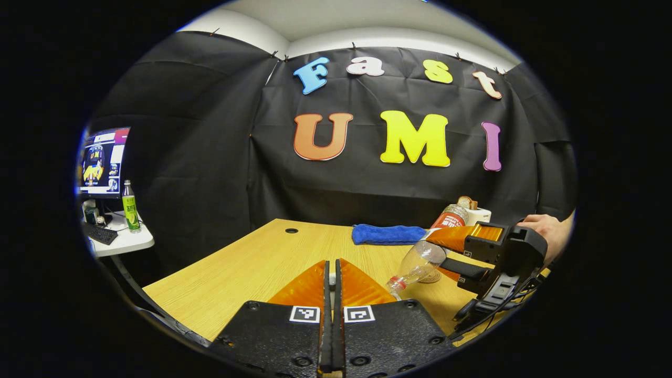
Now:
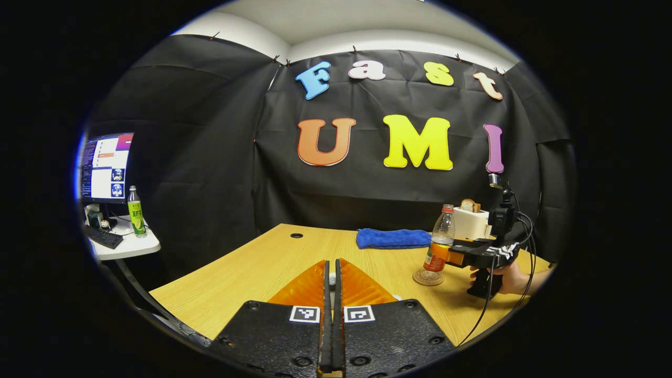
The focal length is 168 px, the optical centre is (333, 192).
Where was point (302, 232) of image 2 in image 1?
[297, 227]
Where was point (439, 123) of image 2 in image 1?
[437, 120]
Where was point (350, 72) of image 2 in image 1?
[349, 68]
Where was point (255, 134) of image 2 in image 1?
[251, 128]
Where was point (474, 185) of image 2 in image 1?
[471, 182]
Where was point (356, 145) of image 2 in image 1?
[352, 140]
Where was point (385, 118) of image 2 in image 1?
[383, 114]
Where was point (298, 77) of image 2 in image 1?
[296, 73]
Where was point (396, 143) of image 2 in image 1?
[393, 138]
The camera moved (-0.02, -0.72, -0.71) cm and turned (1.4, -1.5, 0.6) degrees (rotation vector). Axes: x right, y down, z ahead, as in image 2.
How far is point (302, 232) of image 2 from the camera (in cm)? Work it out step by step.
Same point in image 1: (297, 227)
Lens distortion: small
Without the rotation = (297, 227) rotated by (-1.4, 1.5, -0.6) degrees = (302, 231)
Shift in y = 231 - 232 = -1 px, too small to triangulate
Depth ≈ 70.8 cm
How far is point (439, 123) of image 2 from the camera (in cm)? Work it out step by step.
Same point in image 1: (437, 120)
Lens distortion: too large to triangulate
Depth ≈ 65.5 cm
